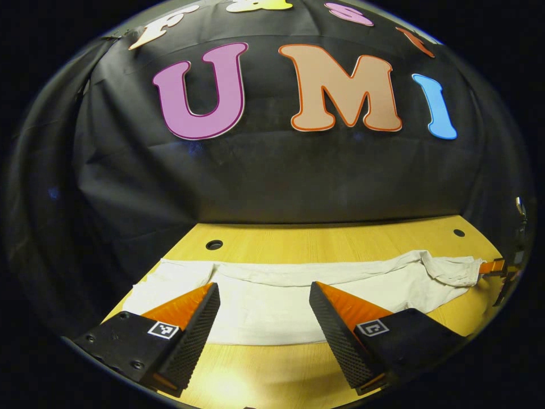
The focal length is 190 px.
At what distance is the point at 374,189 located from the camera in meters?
0.448

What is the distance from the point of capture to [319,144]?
0.408m

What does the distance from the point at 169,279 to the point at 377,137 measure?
2.124 feet

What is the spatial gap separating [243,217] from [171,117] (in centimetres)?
40.3

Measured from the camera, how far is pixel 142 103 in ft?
1.182

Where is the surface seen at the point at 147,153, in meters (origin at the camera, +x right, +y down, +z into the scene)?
(-0.389, -0.186, 0.450)

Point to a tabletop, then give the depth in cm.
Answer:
(214, 244), 49.8 cm

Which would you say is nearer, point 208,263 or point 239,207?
point 208,263

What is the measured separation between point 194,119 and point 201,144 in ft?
0.268

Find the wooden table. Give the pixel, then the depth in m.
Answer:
(299, 241), 0.481 m

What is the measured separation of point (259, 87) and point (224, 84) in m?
0.087

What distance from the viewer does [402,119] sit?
0.331 m

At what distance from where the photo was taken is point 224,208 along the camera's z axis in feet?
1.766

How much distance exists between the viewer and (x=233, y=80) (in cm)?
32.8

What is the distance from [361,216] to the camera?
49.7 centimetres

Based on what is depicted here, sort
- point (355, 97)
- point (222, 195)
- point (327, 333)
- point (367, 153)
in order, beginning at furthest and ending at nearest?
point (222, 195) → point (367, 153) → point (355, 97) → point (327, 333)

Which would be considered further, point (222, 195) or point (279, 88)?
point (222, 195)

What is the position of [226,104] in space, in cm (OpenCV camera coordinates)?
(-10.7, -27.5, 36.7)

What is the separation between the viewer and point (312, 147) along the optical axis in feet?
1.357
